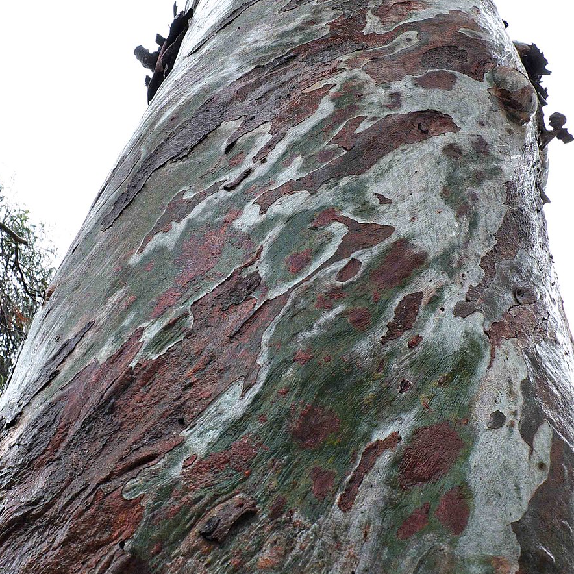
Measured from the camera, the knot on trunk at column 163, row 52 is 217.1 centimetres away.
